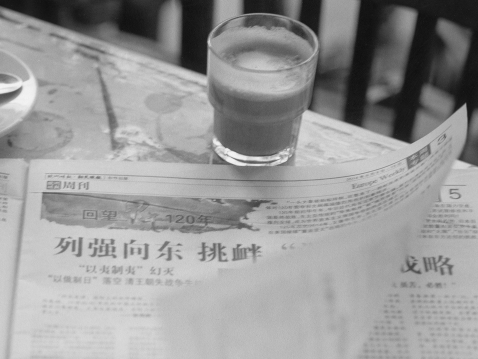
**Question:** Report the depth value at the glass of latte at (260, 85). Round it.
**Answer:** 32 inches

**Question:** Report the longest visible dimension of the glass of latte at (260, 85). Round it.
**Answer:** 4 inches

